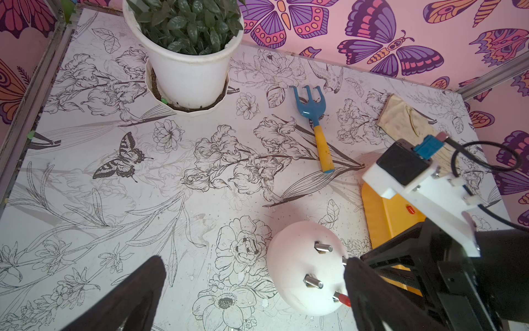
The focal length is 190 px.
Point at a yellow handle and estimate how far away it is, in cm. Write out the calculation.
Pixel: (326, 159)
Endpoints: (317, 126), (329, 172)
Span in the image = √((329 − 317)² + (172 − 126)²) = 48 px
Actual span ≈ 10.3 cm
Depth = focal length × actual span / span in the image = 190 × 10.3 / 48 = 40.8 cm
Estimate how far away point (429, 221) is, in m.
0.181
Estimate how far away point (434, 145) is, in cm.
15.1
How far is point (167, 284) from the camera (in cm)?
28.5
